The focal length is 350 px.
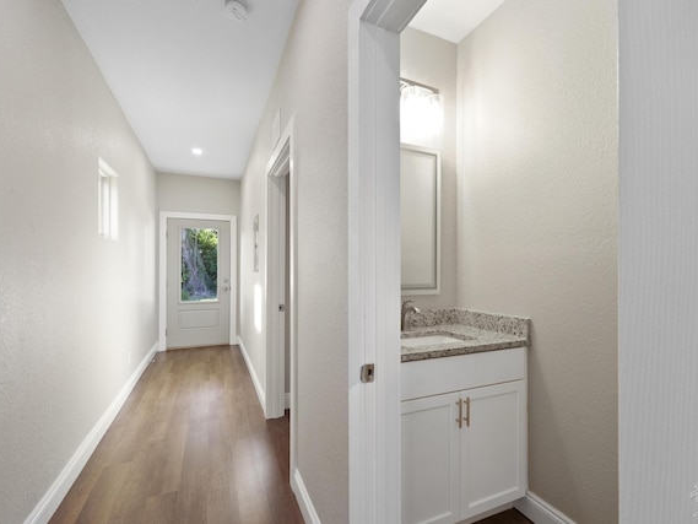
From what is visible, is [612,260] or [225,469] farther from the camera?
[225,469]

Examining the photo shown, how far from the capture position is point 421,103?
214cm

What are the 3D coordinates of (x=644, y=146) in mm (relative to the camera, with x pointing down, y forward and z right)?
(-111, 323, 285)

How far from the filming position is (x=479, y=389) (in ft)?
5.27

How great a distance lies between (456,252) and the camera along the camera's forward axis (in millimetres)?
2251

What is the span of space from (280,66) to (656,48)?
103 inches

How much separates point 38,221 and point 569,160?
255 cm

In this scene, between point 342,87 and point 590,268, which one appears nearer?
point 342,87

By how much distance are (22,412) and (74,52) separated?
6.67ft

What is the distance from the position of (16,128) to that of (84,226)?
91 centimetres

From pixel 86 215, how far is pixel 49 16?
1.11 meters

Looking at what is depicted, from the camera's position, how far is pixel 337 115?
4.27 feet

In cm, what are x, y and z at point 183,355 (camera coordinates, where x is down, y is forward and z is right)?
(130, 501, -229)

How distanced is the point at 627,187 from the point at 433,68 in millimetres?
2203

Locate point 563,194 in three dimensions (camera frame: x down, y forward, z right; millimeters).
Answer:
(-319, 1607, 1017)

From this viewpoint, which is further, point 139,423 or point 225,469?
point 139,423

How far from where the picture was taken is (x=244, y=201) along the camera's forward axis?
4958mm

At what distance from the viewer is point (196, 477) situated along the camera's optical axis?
2.13 m

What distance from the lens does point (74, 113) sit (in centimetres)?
224

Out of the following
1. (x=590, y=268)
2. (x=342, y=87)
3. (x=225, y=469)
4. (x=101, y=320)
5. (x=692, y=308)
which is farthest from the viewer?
(x=101, y=320)

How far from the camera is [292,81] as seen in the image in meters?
2.11

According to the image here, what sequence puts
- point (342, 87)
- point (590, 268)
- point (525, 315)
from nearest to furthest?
1. point (342, 87)
2. point (590, 268)
3. point (525, 315)

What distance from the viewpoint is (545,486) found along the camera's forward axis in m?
1.65
